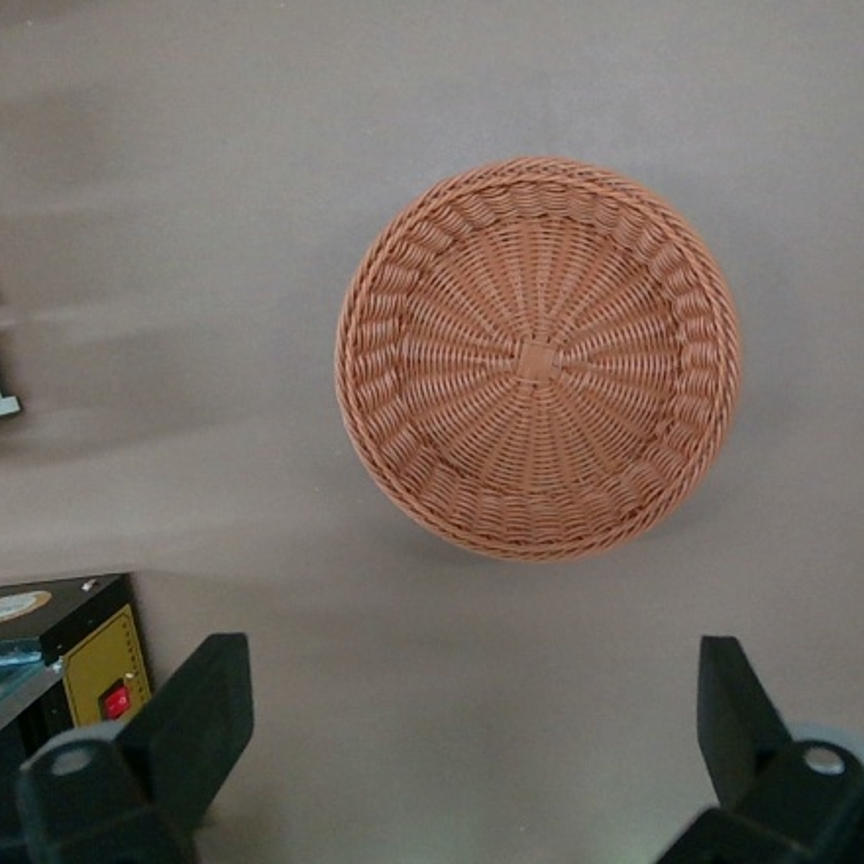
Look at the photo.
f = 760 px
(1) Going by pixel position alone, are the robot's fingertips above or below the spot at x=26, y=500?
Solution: below
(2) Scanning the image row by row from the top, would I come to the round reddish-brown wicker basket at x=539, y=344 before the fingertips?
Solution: yes
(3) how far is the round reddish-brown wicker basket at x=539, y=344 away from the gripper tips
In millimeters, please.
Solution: roughly 437mm
